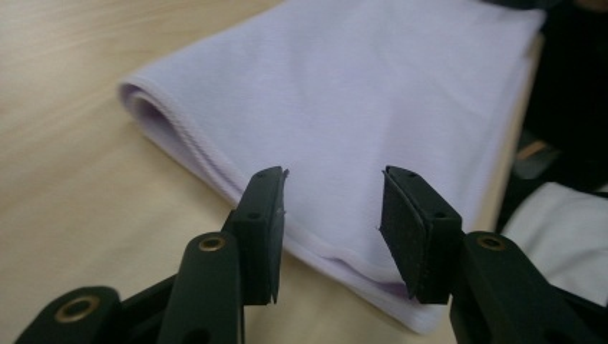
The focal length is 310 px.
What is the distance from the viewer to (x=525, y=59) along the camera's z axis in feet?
1.13

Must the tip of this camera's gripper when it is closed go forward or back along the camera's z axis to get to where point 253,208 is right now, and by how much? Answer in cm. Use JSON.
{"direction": "back", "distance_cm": 3.6}

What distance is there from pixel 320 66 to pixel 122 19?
5.45 inches

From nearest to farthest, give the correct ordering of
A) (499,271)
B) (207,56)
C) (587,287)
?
(499,271)
(207,56)
(587,287)

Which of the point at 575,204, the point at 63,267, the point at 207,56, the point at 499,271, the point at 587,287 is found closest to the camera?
the point at 499,271

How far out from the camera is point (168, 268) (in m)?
0.13

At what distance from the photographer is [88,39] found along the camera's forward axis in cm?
19.0

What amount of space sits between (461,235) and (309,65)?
183mm

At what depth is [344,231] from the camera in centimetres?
15.5

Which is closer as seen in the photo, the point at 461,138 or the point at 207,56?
the point at 207,56

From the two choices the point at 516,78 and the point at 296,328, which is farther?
the point at 516,78

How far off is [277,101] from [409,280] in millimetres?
144

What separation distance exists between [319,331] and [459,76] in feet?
0.82

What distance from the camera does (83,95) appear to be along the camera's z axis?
0.17m

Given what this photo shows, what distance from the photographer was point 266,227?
0.07 m

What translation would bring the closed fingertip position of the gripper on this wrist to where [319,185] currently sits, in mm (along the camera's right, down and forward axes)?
(-1, 0, 59)

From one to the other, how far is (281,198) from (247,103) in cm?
10.9

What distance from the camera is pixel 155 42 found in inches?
8.08

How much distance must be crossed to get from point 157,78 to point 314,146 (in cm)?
9.2

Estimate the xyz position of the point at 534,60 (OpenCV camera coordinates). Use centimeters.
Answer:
(26.3, -12.8, 35.3)

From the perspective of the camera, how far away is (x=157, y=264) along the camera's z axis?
5.22 inches

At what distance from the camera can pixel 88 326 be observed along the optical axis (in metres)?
0.05

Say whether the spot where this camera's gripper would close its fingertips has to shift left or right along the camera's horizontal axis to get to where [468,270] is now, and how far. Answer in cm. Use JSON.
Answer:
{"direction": "right", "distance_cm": 2.5}

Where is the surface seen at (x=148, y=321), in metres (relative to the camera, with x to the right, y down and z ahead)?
(-0.031, 0.030, 0.062)

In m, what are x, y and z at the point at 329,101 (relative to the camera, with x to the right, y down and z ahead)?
(0.017, -0.049, 0.212)

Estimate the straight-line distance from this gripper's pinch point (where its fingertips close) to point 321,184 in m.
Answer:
0.06

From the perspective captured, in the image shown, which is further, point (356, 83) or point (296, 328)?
point (356, 83)
